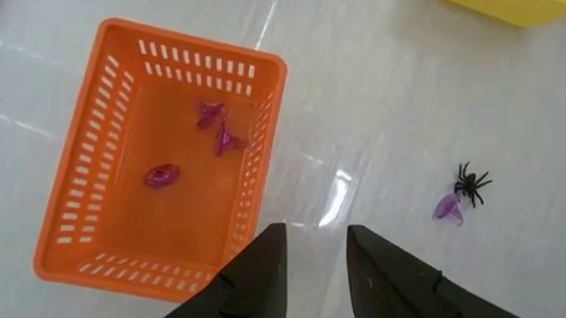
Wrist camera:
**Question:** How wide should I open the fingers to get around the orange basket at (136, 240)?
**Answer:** approximately 0.113 m

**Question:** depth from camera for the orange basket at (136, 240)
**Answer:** approximately 0.273 m

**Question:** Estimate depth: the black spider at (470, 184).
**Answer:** approximately 0.307 m

